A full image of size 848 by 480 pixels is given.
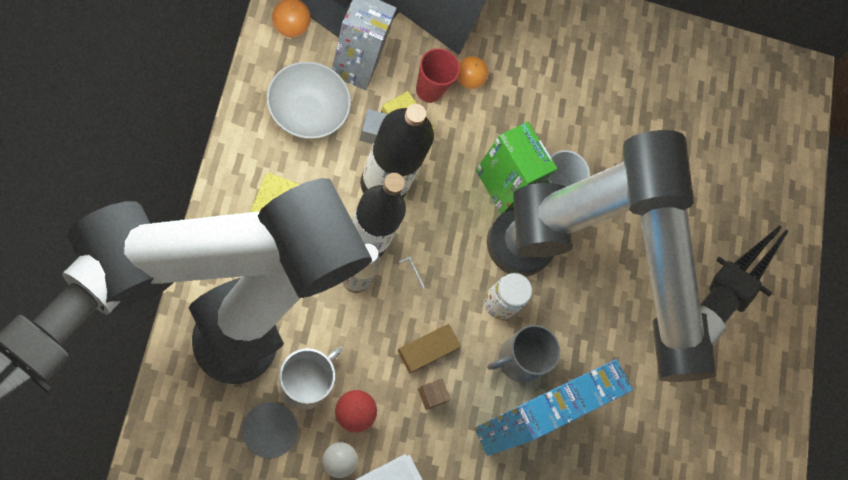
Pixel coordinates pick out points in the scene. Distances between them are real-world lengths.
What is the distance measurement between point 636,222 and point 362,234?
0.56 metres

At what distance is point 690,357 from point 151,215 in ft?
4.76

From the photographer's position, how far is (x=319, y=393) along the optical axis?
1651mm

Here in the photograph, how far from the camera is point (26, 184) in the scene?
246.2 centimetres

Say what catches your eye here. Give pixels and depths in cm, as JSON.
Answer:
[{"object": "box", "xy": [429, 348], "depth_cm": 169.2}, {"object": "mug", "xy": [528, 354], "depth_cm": 174.3}]

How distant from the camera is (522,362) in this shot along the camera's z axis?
1736mm

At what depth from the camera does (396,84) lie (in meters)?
1.85

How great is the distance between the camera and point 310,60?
1832mm

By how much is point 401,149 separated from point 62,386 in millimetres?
1242

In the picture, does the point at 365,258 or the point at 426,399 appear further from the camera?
the point at 426,399

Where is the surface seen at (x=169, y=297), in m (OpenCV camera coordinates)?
(-0.427, 0.096, 1.653)

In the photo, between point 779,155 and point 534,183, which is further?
point 779,155

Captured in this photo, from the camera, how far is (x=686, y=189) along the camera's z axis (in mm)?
1431

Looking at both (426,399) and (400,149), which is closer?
(400,149)

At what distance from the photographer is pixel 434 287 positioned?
5.740ft

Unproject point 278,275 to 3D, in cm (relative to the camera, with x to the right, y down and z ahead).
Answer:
(-19.0, 4.6, 128.4)

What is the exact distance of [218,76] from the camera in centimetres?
264.7

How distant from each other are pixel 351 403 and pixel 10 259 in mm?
1217
